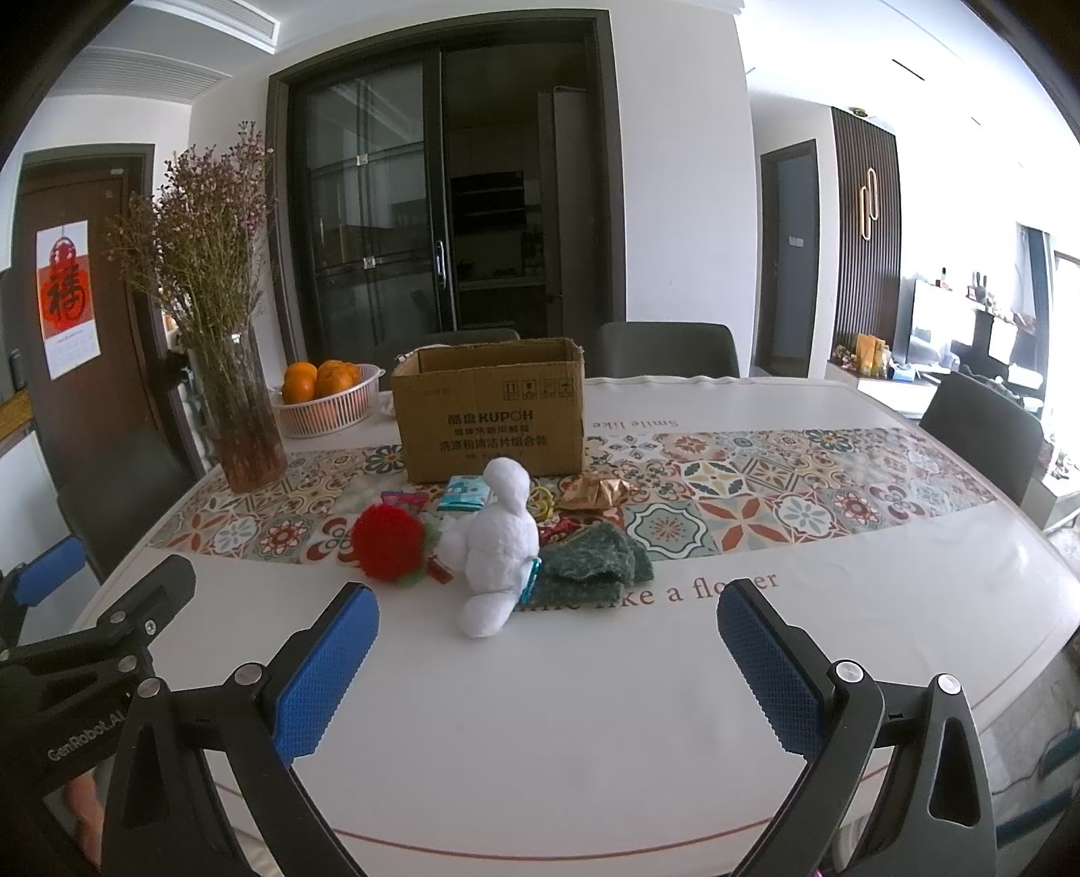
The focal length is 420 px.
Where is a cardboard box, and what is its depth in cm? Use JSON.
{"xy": [470, 403], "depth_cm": 48.4}
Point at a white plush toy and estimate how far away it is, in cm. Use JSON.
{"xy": [493, 546], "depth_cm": 32.4}
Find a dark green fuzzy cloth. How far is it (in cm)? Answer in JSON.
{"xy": [590, 567], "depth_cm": 34.3}
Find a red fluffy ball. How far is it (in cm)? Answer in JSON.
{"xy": [388, 537], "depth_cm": 36.6}
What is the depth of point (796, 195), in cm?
243.4
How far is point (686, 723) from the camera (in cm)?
24.1
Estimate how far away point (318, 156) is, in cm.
130.8
